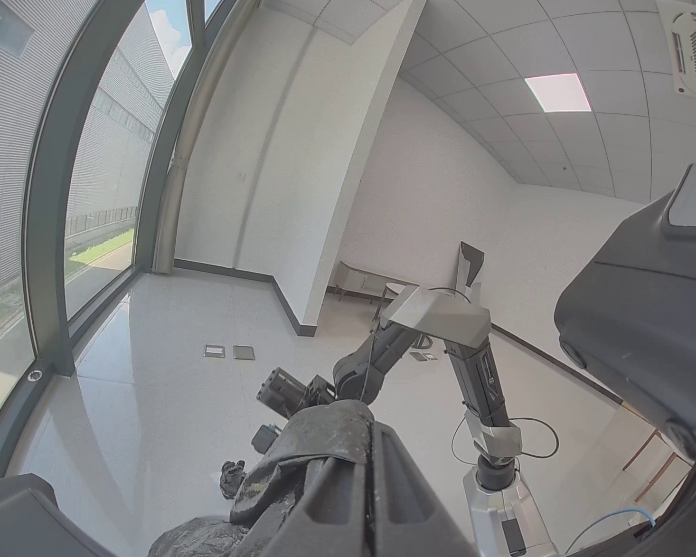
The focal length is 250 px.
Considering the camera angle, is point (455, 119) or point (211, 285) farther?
point (455, 119)

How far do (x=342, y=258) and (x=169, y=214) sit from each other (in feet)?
6.179

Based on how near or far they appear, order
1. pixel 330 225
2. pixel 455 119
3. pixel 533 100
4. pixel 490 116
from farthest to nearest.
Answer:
pixel 455 119 > pixel 490 116 > pixel 533 100 > pixel 330 225

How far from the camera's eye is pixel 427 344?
7.658 feet

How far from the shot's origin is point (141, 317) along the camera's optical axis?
124.5 centimetres

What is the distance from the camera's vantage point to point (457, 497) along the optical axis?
702 mm

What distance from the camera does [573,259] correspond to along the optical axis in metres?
2.987

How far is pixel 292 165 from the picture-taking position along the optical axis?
7.847 feet

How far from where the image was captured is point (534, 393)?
6.217 feet

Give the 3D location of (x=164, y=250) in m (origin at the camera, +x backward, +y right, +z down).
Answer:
(-1.888, -1.625, -0.277)

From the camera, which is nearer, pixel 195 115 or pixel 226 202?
pixel 195 115

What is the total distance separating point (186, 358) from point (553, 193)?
5.409 metres

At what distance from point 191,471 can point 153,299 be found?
1370 millimetres

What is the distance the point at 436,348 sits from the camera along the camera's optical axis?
2.332 meters

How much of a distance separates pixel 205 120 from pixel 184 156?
17.87 inches

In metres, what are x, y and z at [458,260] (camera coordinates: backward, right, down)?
(-3.867, 1.847, -0.314)

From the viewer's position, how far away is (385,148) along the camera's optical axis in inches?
112.68

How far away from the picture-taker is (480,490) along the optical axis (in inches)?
14.39

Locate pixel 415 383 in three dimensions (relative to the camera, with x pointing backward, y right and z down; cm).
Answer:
(-155.5, 46.4, 72.1)

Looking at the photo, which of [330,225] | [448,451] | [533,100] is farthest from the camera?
[533,100]

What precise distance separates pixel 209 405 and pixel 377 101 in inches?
79.00

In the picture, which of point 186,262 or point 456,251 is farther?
point 456,251

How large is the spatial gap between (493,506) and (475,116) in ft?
13.085
